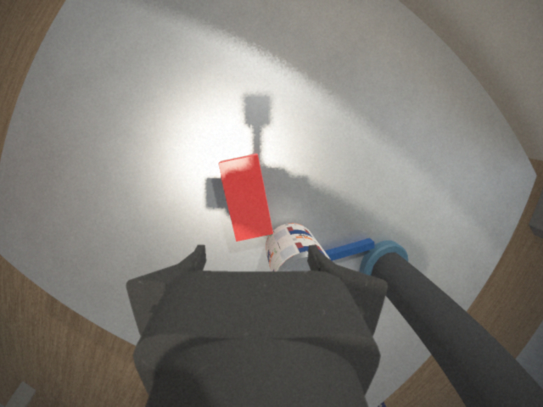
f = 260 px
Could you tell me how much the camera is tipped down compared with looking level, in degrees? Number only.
74
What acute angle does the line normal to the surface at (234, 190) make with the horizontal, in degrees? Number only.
90
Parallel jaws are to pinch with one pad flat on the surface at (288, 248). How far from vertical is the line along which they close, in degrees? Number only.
90
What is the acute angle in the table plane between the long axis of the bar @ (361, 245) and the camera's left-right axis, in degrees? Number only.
12
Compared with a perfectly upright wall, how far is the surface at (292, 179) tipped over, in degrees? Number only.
90
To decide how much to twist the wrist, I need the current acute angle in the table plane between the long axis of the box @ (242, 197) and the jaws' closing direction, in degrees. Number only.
79
